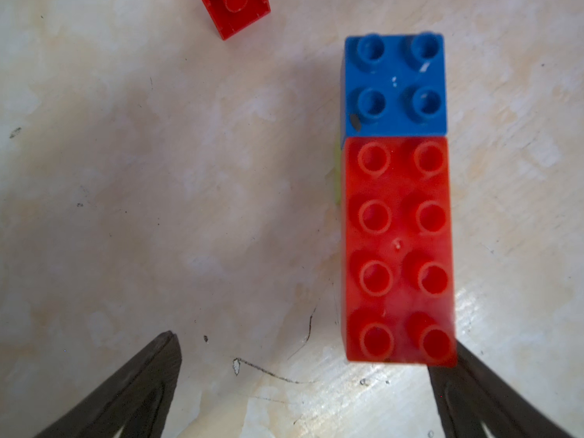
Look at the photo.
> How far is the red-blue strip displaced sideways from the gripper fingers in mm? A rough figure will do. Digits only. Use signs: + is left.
-29
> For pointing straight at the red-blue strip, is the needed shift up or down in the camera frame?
up
